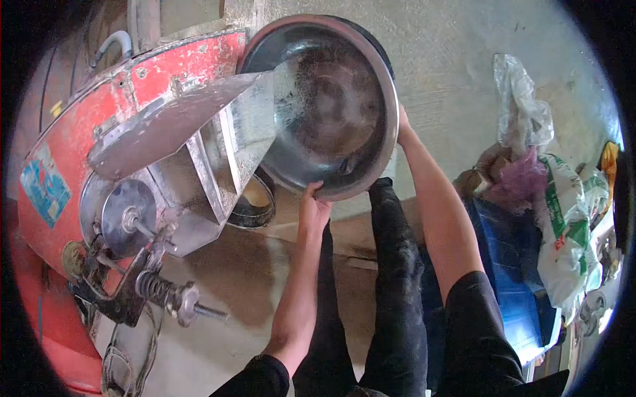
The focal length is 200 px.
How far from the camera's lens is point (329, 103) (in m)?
0.464

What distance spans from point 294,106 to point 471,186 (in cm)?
76.3

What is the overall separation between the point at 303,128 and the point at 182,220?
0.392m

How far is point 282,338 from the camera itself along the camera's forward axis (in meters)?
0.322

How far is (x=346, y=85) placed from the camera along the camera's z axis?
0.411m

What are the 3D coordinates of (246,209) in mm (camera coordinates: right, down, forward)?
(-380, 32, 1021)

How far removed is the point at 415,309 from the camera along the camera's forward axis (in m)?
0.317

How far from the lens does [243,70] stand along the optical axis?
394mm

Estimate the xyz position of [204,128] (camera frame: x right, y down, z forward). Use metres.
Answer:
(-0.195, -0.127, 0.291)

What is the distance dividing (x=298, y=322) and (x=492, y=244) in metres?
0.638

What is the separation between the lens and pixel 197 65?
0.275 meters

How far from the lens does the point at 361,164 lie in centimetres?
46.8

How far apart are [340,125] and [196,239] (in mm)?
415

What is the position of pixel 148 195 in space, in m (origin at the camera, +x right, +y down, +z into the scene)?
(-0.254, -0.012, 0.223)

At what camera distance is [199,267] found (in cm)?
112.7

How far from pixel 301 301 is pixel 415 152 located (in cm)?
38.0

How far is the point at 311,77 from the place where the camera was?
43.7 cm
